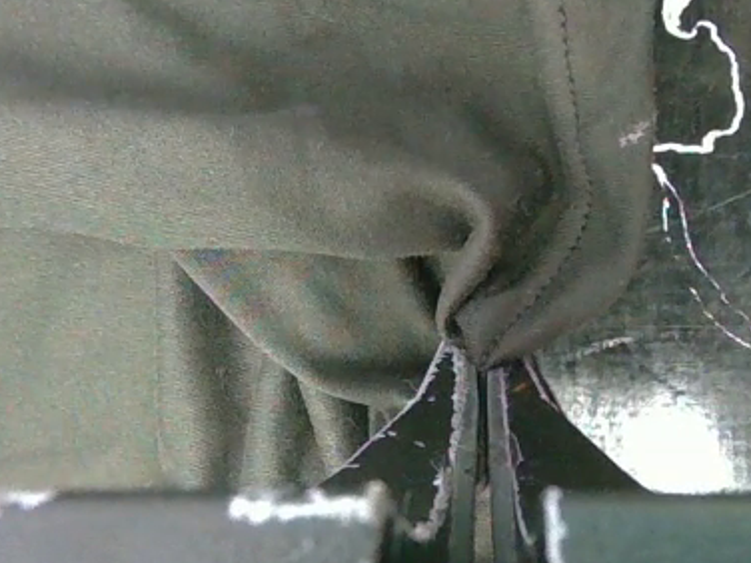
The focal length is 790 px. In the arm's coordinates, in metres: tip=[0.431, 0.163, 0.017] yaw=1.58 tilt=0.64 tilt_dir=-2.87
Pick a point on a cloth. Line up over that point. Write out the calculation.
Cloth: pixel (248, 96)
Spot straight below the gripper: (487, 350)
Offset right in the image ≈ -0.041 m
Offset up in the image ≈ 0.048 m
Image right, in the arm's axes = (cos(yaw), sin(yaw)) = (cos(1.58), sin(1.58)) = (-0.009, 1.000)
Image up, in the arm's axes = (-sin(yaw), cos(yaw)) = (-1.000, -0.009)
Move = offset right × image right + offset up × image up = -0.041 × (-0.009, 1.000) + 0.048 × (-1.000, -0.009) = (-0.048, -0.041) m
Goal = tip + move = (0.431, 0.163) + (-0.048, -0.041) = (0.383, 0.122) m
Length of the move = √((-0.048)² + (-0.041)²) = 0.063 m
Lined up to begin with (within 0.02 m)? 0.063 ≥ 0.02, so no
